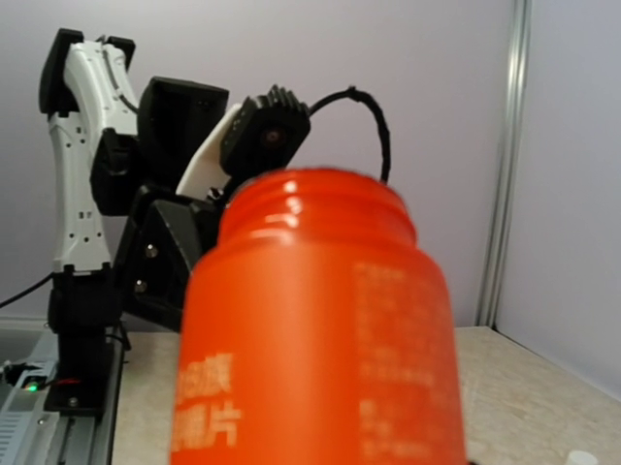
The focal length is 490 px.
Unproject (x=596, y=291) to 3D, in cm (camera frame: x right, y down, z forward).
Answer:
(49.7, 10.0, 77.0)

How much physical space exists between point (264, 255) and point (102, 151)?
368mm

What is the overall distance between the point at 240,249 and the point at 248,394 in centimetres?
2.4

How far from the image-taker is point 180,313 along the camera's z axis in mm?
238

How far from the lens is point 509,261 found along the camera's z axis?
100.2 centimetres

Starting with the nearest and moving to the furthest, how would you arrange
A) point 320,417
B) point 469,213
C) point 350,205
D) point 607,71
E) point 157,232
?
point 320,417
point 350,205
point 157,232
point 607,71
point 469,213

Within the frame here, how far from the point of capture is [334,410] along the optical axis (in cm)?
6.2

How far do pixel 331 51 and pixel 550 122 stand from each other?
1.454 feet

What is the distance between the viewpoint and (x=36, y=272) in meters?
0.775

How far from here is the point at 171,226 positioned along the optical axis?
0.801 ft

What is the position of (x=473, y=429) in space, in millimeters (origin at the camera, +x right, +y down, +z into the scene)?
(208, 244, 572)

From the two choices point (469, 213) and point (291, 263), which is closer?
point (291, 263)

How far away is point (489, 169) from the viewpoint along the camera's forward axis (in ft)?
3.285

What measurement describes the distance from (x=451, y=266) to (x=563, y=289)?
0.786 feet

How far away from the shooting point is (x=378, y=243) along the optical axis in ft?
0.259

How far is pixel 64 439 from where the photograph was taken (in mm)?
468

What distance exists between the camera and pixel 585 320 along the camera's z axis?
78.7 cm

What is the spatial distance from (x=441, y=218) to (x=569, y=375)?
39.1cm

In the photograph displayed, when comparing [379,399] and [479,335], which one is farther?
[479,335]

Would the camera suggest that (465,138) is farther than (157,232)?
Yes

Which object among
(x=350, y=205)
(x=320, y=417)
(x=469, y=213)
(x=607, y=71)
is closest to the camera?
(x=320, y=417)

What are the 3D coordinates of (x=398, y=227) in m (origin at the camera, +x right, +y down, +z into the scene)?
(0.017, -0.001, 0.089)

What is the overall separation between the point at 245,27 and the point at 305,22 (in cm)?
10.6
